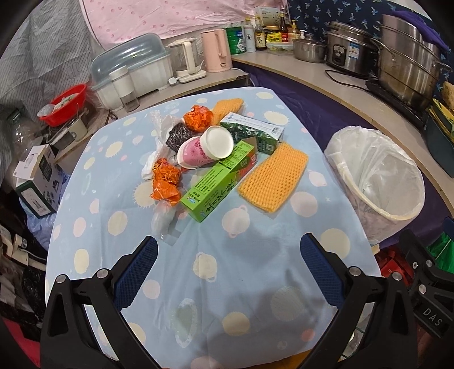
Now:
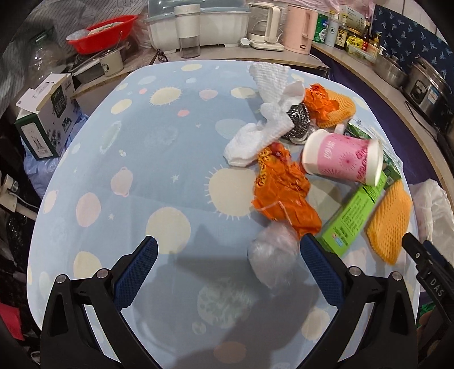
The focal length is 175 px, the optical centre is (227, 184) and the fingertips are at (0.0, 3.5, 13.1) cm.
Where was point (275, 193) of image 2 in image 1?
[155, 185]
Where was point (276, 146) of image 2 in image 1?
[159, 160]
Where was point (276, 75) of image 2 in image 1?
[156, 117]
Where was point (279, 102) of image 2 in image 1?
[161, 133]
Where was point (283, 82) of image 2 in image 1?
[160, 120]
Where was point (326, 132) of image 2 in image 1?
[191, 139]
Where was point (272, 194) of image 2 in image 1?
[155, 186]
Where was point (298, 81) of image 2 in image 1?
[168, 116]
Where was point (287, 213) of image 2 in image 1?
[160, 193]
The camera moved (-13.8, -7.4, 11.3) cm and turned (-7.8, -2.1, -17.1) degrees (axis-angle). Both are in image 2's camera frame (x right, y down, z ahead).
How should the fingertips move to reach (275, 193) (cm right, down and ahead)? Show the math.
In image 1: (155, 185)
Lens distortion: too large to triangulate
Estimated depth ≈ 15.0 cm
Right of the camera = (x - centre x) × depth / focal length = (275 - 227) × 15.0 / 175 = 4.1 cm
Down from the camera = (y - centre y) × depth / focal length = (193 - 184) × 15.0 / 175 = 0.8 cm
From the fingertips = (right, down, depth) - fingertips = (4.1, 0.8, 15.0) - (0.0, 3.5, 13.1) = (4.1, -2.7, 1.9) cm
Would closing now pinch that exact spot? no
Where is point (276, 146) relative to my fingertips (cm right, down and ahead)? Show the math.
In image 1: (159, 160)
Lens distortion: too large to triangulate
Estimated depth ≈ 17.5 cm
Right of the camera ≈ 5.1 cm
Down from the camera ≈ -3.9 cm
From the fingertips = (right, down, depth) - fingertips = (5.1, -3.9, 17.5) - (0.0, 3.5, 13.1) = (5.1, -7.4, 4.4) cm
Would closing now pinch that exact spot? no
